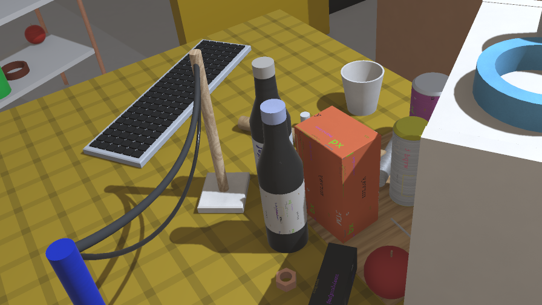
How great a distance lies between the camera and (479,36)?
505 mm

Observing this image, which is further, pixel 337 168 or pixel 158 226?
pixel 158 226

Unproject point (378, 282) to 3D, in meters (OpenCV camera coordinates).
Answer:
(0.130, 0.157, 0.638)

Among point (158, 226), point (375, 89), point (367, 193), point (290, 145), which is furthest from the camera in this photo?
point (375, 89)

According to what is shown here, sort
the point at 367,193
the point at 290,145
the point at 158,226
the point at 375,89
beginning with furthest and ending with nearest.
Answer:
1. the point at 375,89
2. the point at 158,226
3. the point at 367,193
4. the point at 290,145

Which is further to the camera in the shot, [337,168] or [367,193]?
[367,193]

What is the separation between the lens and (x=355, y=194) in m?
0.704

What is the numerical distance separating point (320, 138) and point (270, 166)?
0.258ft

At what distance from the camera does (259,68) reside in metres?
0.690

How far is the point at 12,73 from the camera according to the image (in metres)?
1.781

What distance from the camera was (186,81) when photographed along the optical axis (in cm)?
110.4

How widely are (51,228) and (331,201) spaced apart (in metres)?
0.445

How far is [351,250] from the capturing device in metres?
0.678

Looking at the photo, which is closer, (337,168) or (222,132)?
(337,168)

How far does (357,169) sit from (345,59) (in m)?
0.517

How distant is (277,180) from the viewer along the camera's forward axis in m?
0.656

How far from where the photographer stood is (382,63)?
1672mm

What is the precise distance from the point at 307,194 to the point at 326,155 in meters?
0.111

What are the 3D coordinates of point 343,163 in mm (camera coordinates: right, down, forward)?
(90, 14, 653)

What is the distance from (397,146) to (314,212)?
153 mm

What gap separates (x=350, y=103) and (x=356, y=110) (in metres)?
0.017

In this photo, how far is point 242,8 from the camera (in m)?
2.498

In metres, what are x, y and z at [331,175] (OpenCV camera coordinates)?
(0.079, 0.029, 0.684)
